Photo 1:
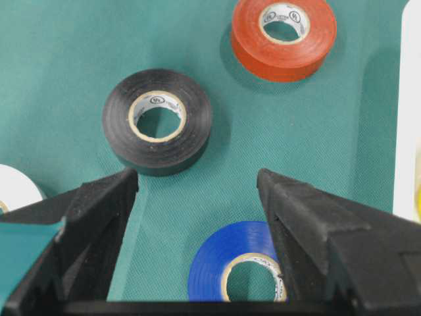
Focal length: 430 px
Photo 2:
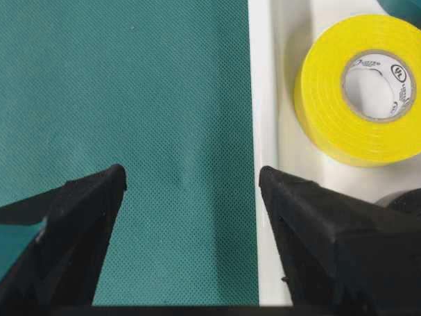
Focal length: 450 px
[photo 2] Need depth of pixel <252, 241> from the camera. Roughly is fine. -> ~22 cm.
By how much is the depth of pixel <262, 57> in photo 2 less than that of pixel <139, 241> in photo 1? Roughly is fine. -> 7 cm.
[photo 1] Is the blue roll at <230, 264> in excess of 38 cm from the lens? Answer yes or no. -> No.
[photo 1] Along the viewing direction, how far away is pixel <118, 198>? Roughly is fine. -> ~13 cm.
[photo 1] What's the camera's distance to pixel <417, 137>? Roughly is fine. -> ~29 cm.
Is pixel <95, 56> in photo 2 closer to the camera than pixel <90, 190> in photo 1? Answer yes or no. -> No.
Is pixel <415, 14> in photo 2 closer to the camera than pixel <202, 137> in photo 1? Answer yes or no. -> Yes.
